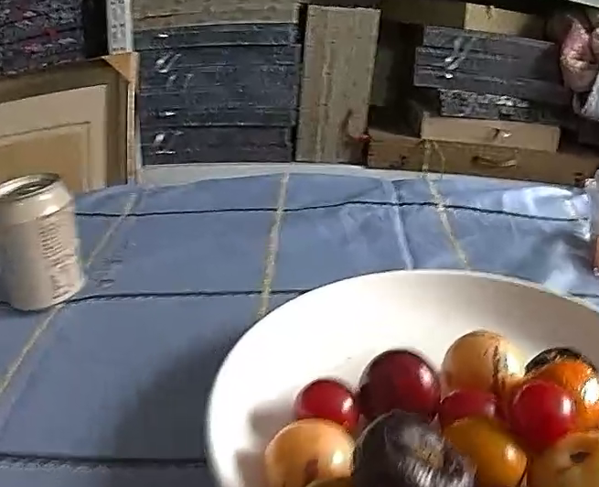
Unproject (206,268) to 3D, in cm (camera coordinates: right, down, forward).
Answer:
(-7.3, 1.8, 43.8)

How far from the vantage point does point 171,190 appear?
0.605 meters

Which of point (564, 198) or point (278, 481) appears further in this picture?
point (564, 198)

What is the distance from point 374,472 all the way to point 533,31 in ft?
4.678

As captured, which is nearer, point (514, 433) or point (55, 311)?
point (514, 433)

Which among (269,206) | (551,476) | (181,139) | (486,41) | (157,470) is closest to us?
(551,476)

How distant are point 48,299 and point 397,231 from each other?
0.299m

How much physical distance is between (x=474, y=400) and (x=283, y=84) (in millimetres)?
1176

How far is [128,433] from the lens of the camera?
0.885 feet

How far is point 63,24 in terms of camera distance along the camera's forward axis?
4.203 feet

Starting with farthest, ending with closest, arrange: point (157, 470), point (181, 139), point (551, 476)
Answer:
point (181, 139), point (157, 470), point (551, 476)

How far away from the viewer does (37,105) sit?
1.211 m

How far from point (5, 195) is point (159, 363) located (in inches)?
6.86

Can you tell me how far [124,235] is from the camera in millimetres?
503

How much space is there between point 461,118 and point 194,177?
2.152 feet

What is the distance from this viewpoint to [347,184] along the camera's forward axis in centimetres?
59.8

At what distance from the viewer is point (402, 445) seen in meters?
0.174

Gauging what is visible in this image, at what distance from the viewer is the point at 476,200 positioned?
57.2 cm

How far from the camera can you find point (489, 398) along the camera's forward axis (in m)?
0.241

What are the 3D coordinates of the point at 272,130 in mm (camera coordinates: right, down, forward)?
(-66, -278, 1360)

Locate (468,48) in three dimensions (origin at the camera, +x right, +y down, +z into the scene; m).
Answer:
(0.382, -0.478, 1.246)

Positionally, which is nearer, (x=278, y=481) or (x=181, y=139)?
(x=278, y=481)

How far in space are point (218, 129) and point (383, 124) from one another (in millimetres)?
409
